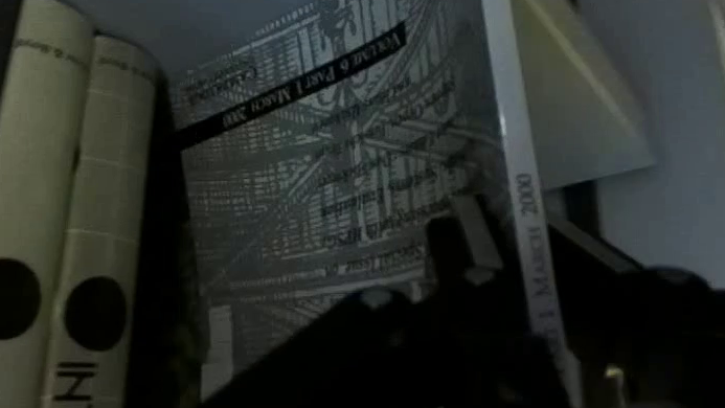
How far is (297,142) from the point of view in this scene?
23.5cm

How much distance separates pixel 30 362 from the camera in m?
0.215

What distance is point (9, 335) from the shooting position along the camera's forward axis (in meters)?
0.211

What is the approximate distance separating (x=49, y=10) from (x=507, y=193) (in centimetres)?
17.7

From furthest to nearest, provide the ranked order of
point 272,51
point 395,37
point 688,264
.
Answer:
point 688,264 → point 272,51 → point 395,37

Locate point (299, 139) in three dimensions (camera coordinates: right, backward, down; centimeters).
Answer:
(-2.1, -23.5, -2.1)

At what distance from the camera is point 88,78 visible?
0.815 feet

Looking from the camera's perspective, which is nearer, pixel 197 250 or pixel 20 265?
pixel 20 265

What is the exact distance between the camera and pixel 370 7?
0.222m

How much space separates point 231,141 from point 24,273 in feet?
0.256

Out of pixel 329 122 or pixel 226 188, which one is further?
pixel 226 188

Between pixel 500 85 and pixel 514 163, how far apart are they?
0.017 m

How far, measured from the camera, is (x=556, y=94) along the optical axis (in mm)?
281

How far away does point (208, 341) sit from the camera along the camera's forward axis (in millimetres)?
246

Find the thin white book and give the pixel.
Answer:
(338, 172)

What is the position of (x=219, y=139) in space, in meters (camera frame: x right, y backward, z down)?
(-0.051, -0.256, -0.023)

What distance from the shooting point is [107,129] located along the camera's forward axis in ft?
0.817

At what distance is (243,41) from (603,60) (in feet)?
0.477
